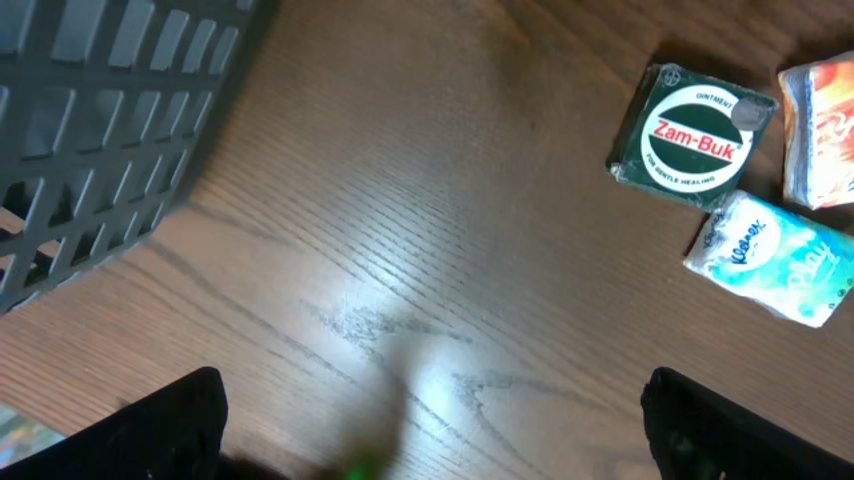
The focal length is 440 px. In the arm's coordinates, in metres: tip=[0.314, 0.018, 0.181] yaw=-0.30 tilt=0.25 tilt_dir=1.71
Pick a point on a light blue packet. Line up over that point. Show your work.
Light blue packet: pixel (771, 255)
Spot straight below the gripper: (460, 224)
Gap right in the image ≈ 0.171 m
Gap up in the image ≈ -0.005 m
Image right, in the arm's axes = (cos(yaw), sin(yaw)) = (cos(-0.30), sin(-0.30)) = (0.955, -0.296)
Image up, in the arm's axes = (-sin(yaw), cos(yaw)) = (0.296, 0.955)
Move = gap right · image right + gap up · image up = 0.171 · (0.955, -0.296) + (-0.005) · (0.296, 0.955) = (0.162, -0.055) m
New position = tip + move = (0.314, 0.018) + (0.162, -0.055) = (0.476, -0.037) m
Length of the move = √(0.162² + (-0.055)²) = 0.171 m
Lined up already (within 0.02 m)? 0.171 ≥ 0.02, so no
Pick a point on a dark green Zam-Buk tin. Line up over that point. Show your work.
Dark green Zam-Buk tin: pixel (698, 119)
Spot straight below the gripper: (460, 224)
Gap right in the image ≈ 0.125 m
Gap up in the image ≈ 0.066 m
Image right, in the arm's axes = (cos(yaw), sin(yaw)) = (cos(-0.30), sin(-0.30)) = (0.955, -0.296)
Image up, in the arm's axes = (-sin(yaw), cos(yaw)) = (0.296, 0.955)
Move = gap right · image right + gap up · image up = 0.125 · (0.955, -0.296) + 0.066 · (0.296, 0.955) = (0.139, 0.026) m
New position = tip + move = (0.314, 0.018) + (0.139, 0.026) = (0.453, 0.044) m
Length of the move = √(0.139² + 0.026²) = 0.141 m
Lined up already (within 0.02 m)? 0.141 ≥ 0.02, so no
